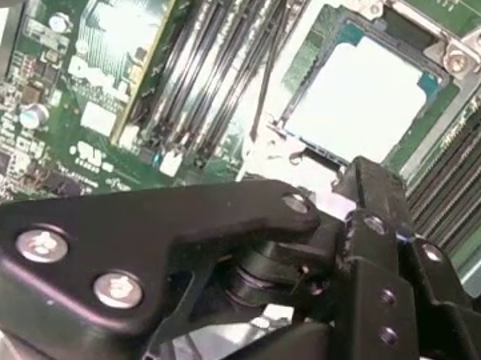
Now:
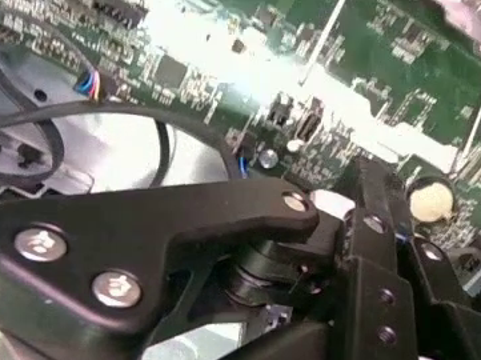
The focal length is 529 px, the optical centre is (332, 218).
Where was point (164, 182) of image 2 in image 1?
hidden
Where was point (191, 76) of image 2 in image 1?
hidden
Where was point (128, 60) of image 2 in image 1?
hidden
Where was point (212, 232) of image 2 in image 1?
on the gripper
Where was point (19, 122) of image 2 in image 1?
out of view
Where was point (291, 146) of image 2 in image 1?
hidden
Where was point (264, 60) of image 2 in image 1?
hidden
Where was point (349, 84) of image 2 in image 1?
hidden
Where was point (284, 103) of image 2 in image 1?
hidden
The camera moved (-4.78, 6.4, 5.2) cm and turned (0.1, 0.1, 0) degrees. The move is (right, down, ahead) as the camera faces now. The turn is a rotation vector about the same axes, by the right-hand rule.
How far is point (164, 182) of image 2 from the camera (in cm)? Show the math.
In image 1: hidden, so can't triangulate
Estimated depth ≈ 26.0 cm
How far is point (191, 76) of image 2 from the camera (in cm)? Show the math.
In image 1: hidden, so can't triangulate
Estimated depth ≈ 21.7 cm
